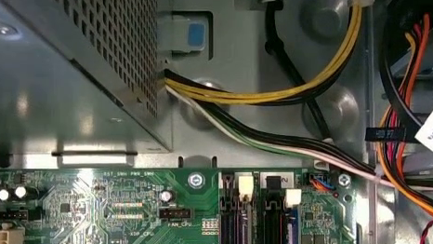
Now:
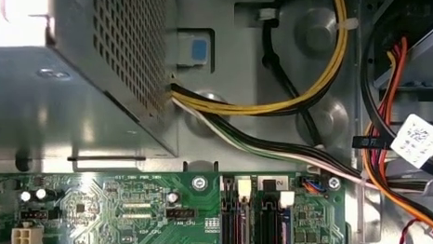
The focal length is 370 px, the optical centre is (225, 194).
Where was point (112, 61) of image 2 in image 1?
[84, 25]
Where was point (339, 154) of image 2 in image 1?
[350, 148]
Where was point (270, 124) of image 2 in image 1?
[274, 115]
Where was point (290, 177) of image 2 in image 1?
[296, 173]
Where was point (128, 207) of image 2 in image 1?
[118, 206]
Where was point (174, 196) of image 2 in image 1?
[168, 195]
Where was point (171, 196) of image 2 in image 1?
[164, 194]
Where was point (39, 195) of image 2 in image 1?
[18, 193]
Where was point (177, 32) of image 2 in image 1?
[171, 15]
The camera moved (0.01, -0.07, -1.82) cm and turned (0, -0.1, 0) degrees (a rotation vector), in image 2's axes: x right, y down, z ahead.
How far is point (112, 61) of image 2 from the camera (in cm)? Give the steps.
In image 1: (84, 25)
Lens distortion: small
With the camera's turn undone = (84, 25) rotated by (0, 0.1, 0) degrees = (85, 25)
Disparity in y = 25 − 61 = -36 px
Pixels from centre = 25 − 194 = -169 px
Depth = (focal length × move down − pixels from centre × move ahead) ÷ disparity = (370 × (-0.07) − (-169) × (-1.82)) ÷ (-36) = (-25.9 − 307.58) ÷ (-36) = -333.48 ÷ (-36) = 9.3 cm
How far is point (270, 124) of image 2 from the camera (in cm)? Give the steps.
In image 1: (274, 115)
Lens distortion: small
With the camera's turn undone = (274, 115) rotated by (0, 0.1, 0) degrees = (275, 115)
Disparity in y = 115 − 124 = -9 px, too small to triangulate
Depth by eye ≈ 20.8 cm
